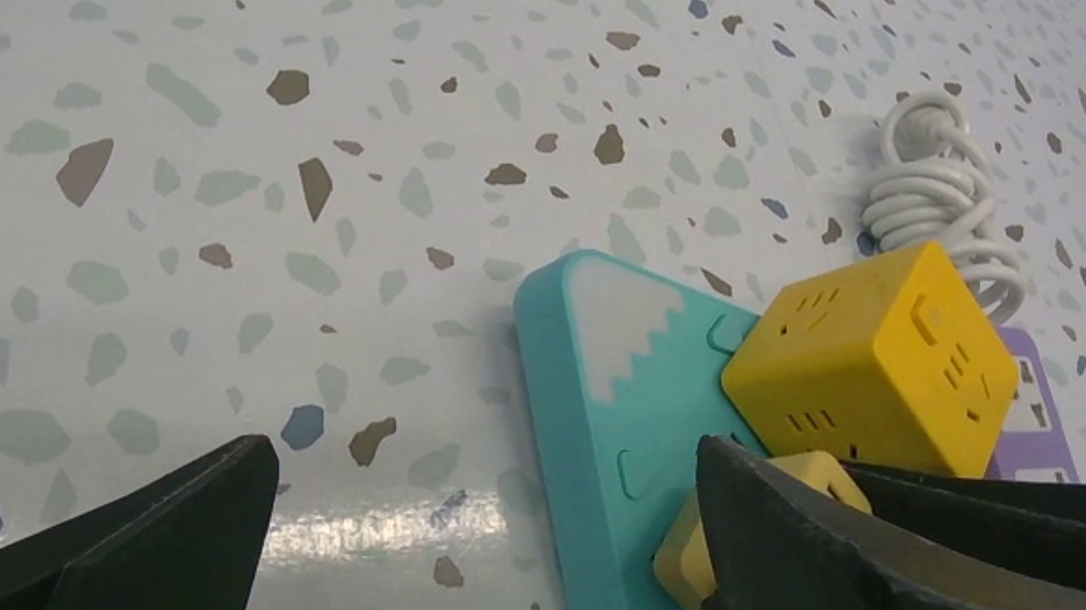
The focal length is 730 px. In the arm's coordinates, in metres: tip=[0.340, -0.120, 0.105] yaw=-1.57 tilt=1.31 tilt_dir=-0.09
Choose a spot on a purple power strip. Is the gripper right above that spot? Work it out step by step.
Purple power strip: at (1029, 450)
Going straight down, the gripper lands at: (391, 533)
Offset right in the image: about 0.256 m
Offset up in the image: about 0.044 m
Image right, in the arm's axes = (cos(yaw), sin(yaw)) = (cos(-1.57), sin(-1.57)) = (0.001, -1.000)
Image up, in the arm's axes = (-sin(yaw), cos(yaw)) = (1.000, 0.001)
Move = offset right * image right + offset up * image up = 0.256 * (0.001, -1.000) + 0.044 * (1.000, 0.001) = (0.044, -0.256) m
Goal = tip + move = (0.340, -0.120) + (0.044, -0.256) = (0.384, -0.376) m
Length of the move = sqrt(0.044^2 + (-0.256)^2) = 0.260 m
Lined up (within 0.02 m)? 0.260 >= 0.02, so no
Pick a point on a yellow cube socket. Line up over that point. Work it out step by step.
Yellow cube socket: at (873, 361)
Going straight down, the gripper lands at: (391, 533)
Offset right in the image: about 0.112 m
Offset up in the image: about 0.037 m
Image right, in the arm's axes = (cos(yaw), sin(yaw)) = (cos(-1.57), sin(-1.57)) = (0.001, -1.000)
Image up, in the arm's axes = (-sin(yaw), cos(yaw)) = (1.000, 0.001)
Move = offset right * image right + offset up * image up = 0.112 * (0.001, -1.000) + 0.037 * (1.000, 0.001) = (0.037, -0.112) m
Goal = tip + move = (0.340, -0.120) + (0.037, -0.112) = (0.377, -0.232) m
Length of the move = sqrt(0.037^2 + (-0.112)^2) = 0.118 m
Already lined up (within 0.02 m)? 0.118 >= 0.02, so no
